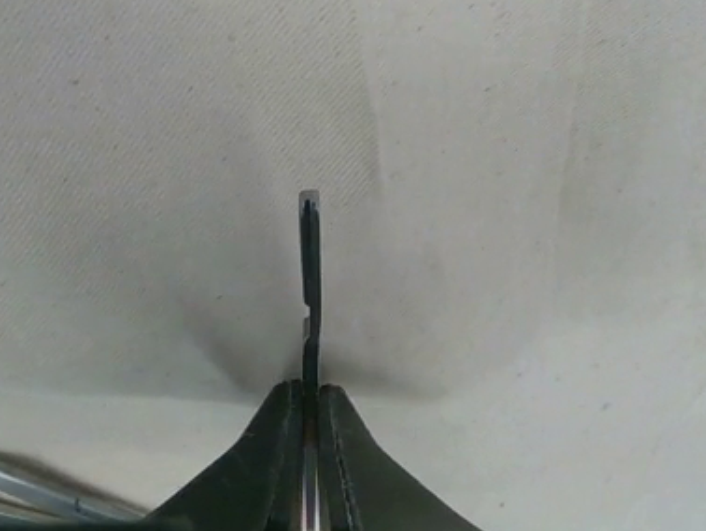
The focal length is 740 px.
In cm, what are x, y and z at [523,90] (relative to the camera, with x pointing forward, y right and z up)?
(12.5, 2.8, 2.9)

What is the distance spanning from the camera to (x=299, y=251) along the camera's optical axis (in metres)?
0.141

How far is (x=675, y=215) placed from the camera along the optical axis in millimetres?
150

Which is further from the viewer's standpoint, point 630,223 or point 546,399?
point 546,399

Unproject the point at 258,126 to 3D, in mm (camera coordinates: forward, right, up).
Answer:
(122, -16, 23)

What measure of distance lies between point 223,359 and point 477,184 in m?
0.065

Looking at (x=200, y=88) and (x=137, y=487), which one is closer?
(x=200, y=88)

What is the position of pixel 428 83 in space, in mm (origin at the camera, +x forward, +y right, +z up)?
(122, 12, 29)

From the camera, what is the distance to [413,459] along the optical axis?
0.635ft

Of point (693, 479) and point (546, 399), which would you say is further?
point (693, 479)

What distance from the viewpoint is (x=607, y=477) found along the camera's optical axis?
0.704 feet

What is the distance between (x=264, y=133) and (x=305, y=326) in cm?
4.6

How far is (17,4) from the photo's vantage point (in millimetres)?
103

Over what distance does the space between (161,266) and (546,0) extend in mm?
80

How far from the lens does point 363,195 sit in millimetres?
135

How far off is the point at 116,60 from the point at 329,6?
33mm

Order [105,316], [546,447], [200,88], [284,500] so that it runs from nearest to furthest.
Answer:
[284,500]
[200,88]
[105,316]
[546,447]

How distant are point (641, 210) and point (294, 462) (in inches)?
3.50

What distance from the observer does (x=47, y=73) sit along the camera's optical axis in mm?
110

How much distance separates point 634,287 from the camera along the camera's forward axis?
0.162 metres

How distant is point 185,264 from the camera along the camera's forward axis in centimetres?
13.9

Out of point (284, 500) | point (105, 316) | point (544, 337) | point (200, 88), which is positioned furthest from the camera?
point (544, 337)

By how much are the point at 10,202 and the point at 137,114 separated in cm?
2.8
